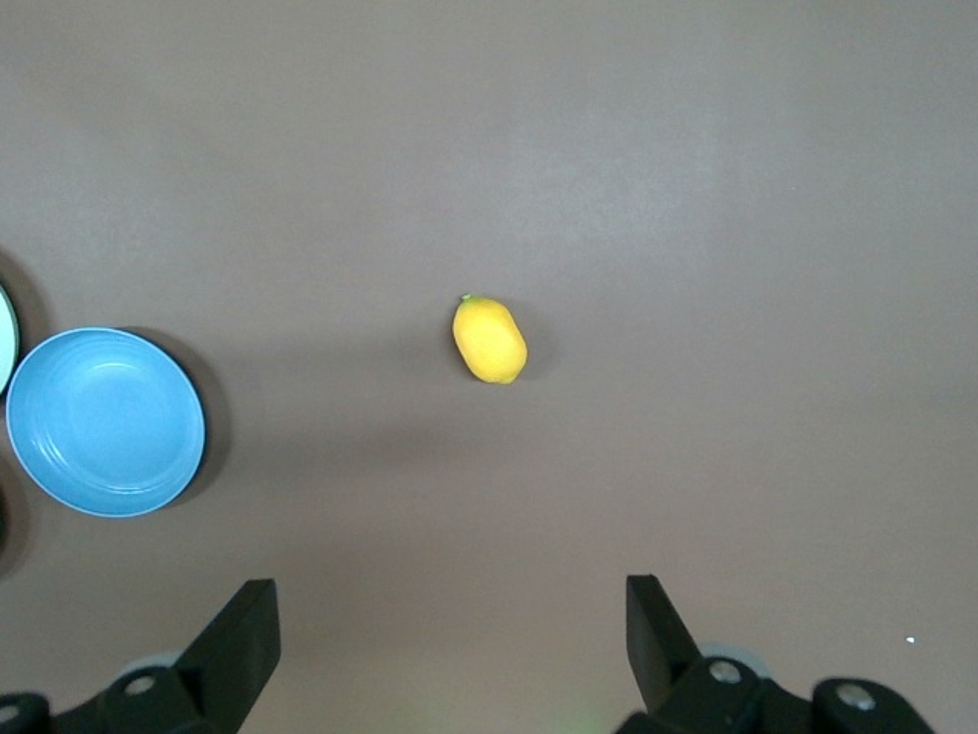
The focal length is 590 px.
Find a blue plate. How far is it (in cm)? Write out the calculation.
Pixel: (103, 412)
Edges: (105, 329), (105, 516)
Apparent size = 516 - 329 = 187 px
Actual size ≈ 19.4 cm
Distance = focal length · actual size / apparent size = 590 · 19.4 / 187 = 61.2 cm
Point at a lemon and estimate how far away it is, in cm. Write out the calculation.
Pixel: (491, 343)
Edges: (466, 295), (509, 381)
Apparent size = √((509 - 466)² + (381 - 295)²) = 96 px
Actual size ≈ 9.2 cm
Distance = focal length · actual size / apparent size = 590 · 9.2 / 96 = 56.5 cm
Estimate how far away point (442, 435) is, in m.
0.620
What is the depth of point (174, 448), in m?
0.607
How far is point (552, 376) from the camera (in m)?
0.609
